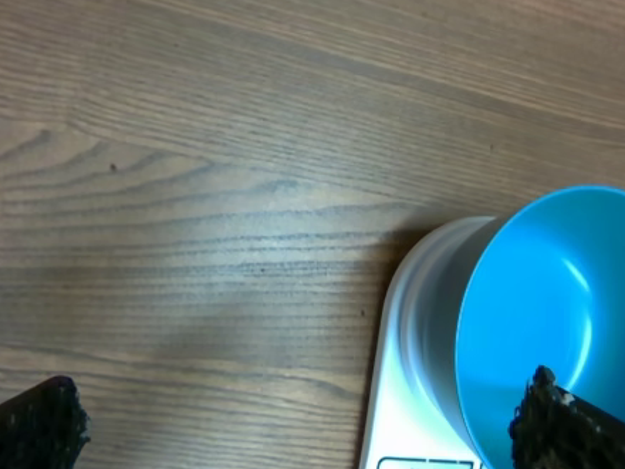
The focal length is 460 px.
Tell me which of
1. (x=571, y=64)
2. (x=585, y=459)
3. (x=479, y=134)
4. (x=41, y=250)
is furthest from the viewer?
(x=571, y=64)

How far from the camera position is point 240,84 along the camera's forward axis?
0.294 m

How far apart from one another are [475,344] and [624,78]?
277mm

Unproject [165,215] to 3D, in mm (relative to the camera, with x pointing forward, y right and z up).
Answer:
(274, -87, 11)

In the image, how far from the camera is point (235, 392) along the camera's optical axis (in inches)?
10.89

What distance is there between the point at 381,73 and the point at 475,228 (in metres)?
0.131

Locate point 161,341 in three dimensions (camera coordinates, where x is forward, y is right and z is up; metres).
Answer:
(0.267, -0.088, -0.062)

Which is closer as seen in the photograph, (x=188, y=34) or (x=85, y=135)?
(x=85, y=135)

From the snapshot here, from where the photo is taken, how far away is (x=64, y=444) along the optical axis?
8.9 centimetres

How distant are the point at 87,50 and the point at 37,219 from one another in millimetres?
103

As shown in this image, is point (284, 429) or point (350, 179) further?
point (350, 179)

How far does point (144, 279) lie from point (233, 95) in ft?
0.412

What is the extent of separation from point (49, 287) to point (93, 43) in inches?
5.67

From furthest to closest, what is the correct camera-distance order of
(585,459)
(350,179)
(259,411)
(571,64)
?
1. (571,64)
2. (350,179)
3. (259,411)
4. (585,459)

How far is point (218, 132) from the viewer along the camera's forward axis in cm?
28.7

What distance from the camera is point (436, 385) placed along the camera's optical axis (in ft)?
0.771

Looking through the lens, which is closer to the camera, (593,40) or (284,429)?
(284,429)

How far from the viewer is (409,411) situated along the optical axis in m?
0.284

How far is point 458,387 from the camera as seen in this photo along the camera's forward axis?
0.205 meters

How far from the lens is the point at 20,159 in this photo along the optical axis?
25.4 centimetres

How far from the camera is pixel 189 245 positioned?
27.6 centimetres

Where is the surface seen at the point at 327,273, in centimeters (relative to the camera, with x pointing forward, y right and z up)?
(30.0, 1.0, -2.5)

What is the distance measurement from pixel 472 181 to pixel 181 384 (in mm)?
241
